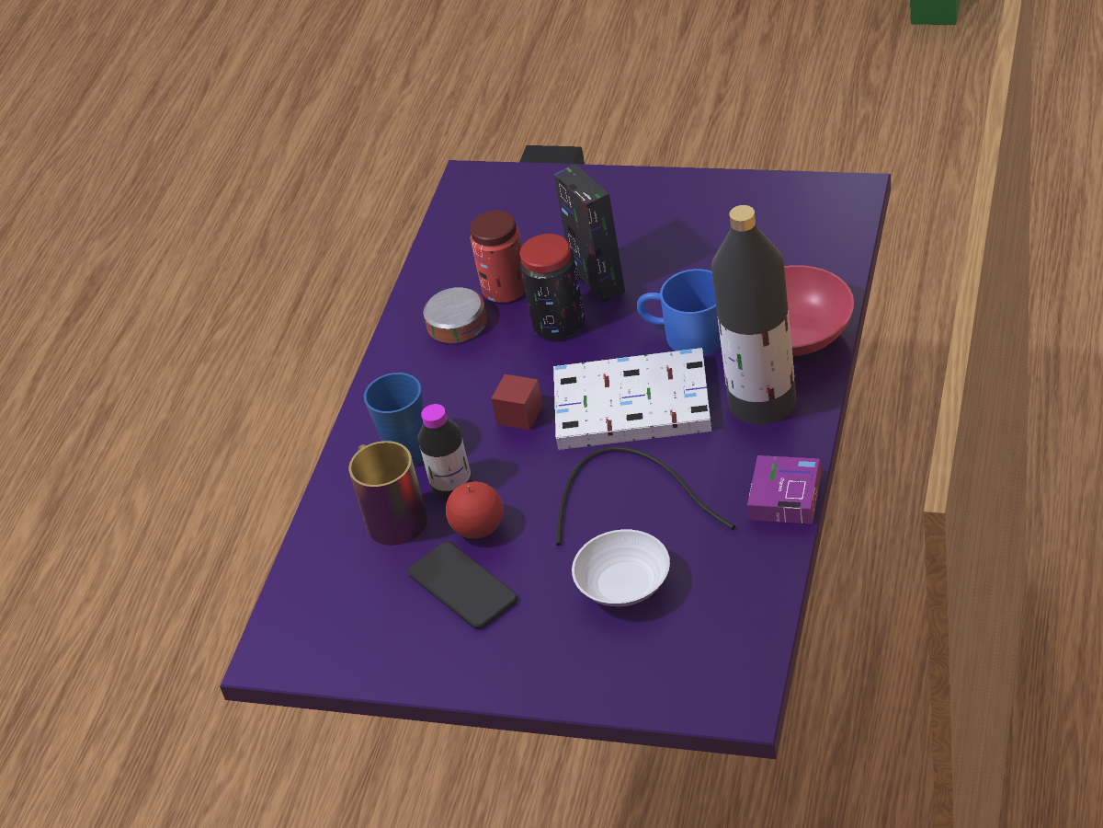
Tell me the distance from the camera to the bottle near (754, 322). Measure in meters. Tell me briefly. The bottle near (754, 322) sits 2.6 metres from the camera.
Estimate the real-world distance between the jar near (551, 287) and the phone near (462, 585). Measure in meters. Use a full sentence. The distance from the jar near (551, 287) to the phone near (462, 585) is 0.5 metres.
